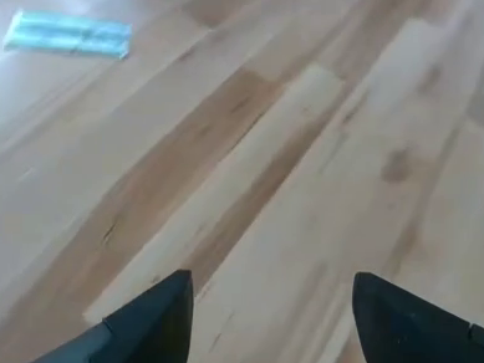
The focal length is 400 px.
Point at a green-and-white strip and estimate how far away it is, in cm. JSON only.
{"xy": [40, 30], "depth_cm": 31.3}
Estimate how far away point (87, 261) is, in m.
0.23
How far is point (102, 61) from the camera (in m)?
0.31
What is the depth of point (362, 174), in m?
0.30
